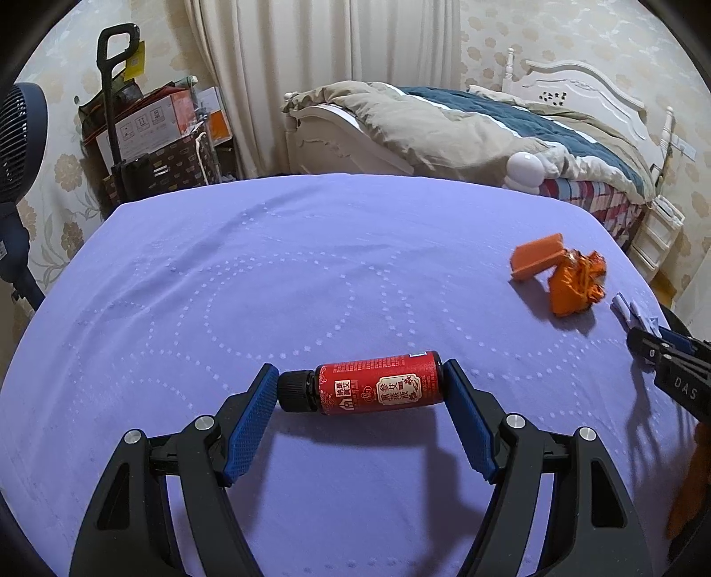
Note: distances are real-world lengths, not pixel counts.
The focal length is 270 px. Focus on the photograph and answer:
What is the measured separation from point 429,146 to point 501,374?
41.6 cm

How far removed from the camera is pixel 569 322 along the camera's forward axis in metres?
0.16

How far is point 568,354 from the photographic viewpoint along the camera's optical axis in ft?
0.45

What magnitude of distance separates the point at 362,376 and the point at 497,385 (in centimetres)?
8.1

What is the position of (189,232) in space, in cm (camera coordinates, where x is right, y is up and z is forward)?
(-17.8, 6.9, 24.1)

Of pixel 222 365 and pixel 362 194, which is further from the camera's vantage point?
pixel 362 194

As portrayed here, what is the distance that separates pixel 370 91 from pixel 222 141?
0.97 m

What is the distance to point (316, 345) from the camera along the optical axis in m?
0.15

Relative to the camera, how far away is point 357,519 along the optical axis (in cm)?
8.9

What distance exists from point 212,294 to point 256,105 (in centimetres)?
177.2

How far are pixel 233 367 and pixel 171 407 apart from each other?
0.05m

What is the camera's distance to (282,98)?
1354 millimetres

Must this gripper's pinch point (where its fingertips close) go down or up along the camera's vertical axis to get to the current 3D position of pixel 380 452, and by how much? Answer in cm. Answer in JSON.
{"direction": "down", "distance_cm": 3.7}

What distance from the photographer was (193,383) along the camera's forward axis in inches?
5.23

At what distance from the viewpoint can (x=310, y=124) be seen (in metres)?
1.07

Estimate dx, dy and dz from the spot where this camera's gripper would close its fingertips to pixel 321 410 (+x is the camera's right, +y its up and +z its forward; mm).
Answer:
(-16, -13, -23)

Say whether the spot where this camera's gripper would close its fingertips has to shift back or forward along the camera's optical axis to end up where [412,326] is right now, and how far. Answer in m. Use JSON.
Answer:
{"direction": "forward", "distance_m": 0.031}

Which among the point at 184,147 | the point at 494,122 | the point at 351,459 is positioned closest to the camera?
the point at 351,459

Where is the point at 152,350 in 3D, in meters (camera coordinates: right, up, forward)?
(-0.142, -0.036, 0.146)

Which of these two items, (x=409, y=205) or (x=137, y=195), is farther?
(x=137, y=195)

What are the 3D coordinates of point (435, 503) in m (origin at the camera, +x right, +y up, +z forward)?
(0.034, -0.091, 0.093)

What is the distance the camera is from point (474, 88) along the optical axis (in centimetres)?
144.4

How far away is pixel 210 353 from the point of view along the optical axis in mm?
148

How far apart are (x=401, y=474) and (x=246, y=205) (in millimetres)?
285

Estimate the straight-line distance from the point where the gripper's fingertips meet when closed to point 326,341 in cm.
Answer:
3.2

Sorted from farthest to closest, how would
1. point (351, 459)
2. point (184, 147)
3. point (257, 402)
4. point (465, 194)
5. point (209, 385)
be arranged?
1. point (184, 147)
2. point (465, 194)
3. point (209, 385)
4. point (351, 459)
5. point (257, 402)
